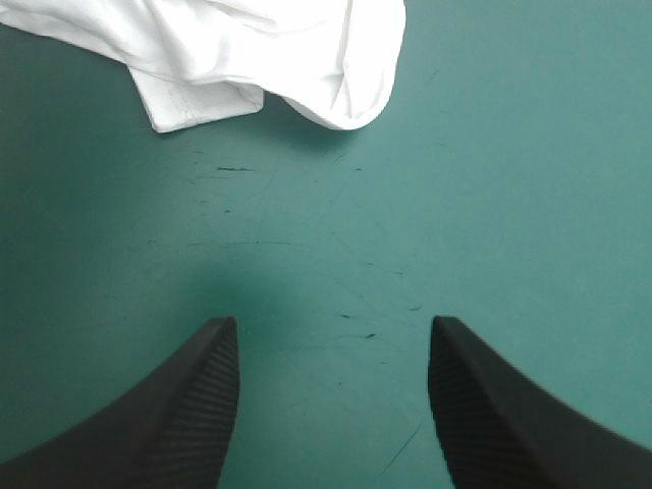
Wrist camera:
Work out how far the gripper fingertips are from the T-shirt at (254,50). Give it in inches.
Around 9.2 inches to the T-shirt at (254,50).
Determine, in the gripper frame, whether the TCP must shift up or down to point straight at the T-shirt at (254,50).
In gripper coordinates, the vertical direction toward the T-shirt at (254,50) is up.
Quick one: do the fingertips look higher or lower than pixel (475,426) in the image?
The fingertips are higher in the image.
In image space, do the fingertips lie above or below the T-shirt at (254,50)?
The fingertips appear below the T-shirt at (254,50) in the shot.
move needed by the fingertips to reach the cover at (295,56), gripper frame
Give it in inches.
0.8 inches left, 2.3 inches up and 8.8 inches forward, gripper frame.
